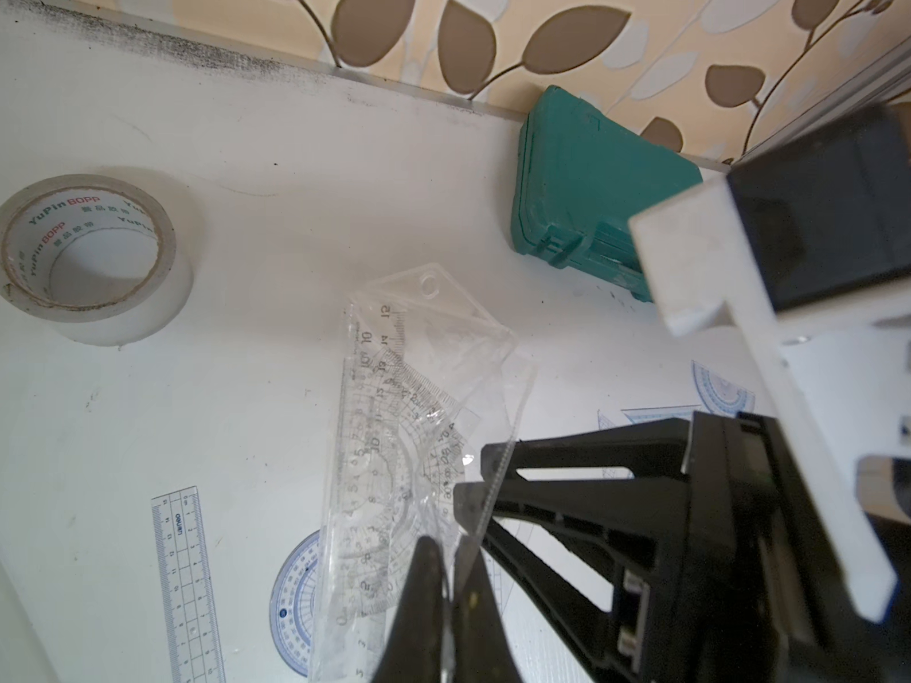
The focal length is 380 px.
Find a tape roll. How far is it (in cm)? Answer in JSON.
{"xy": [84, 260], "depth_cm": 27.8}
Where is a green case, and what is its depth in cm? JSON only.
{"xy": [596, 174], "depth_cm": 42.0}
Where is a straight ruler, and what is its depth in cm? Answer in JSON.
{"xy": [176, 508], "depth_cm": 25.8}
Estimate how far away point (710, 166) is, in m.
0.633
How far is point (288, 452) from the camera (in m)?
0.290
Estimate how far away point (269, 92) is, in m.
0.372
